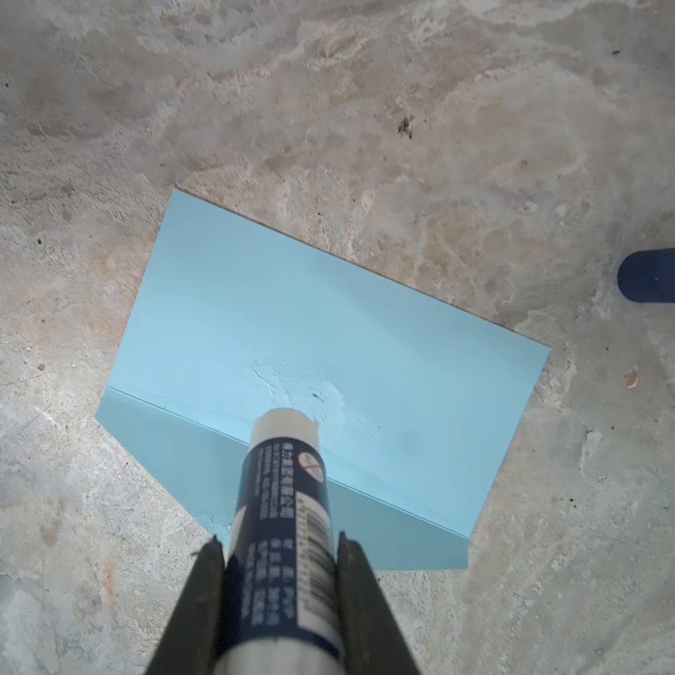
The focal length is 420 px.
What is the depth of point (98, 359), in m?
0.242
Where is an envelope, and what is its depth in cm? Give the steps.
Pixel: (262, 324)
Opposite edges: (123, 335), (494, 478)
Size in the image = sqrt((494 - 123)^2 + (478 - 335)^2) = 398 px
True size ≈ 22.1 cm
Distance = focal length * true size / size in the image = 420 * 22.1 / 398 = 23.3 cm
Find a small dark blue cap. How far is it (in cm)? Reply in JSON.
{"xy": [657, 274], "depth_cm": 20.4}
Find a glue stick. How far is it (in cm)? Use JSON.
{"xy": [278, 634], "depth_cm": 6.7}
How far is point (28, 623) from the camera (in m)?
0.258
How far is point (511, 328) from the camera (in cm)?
23.1
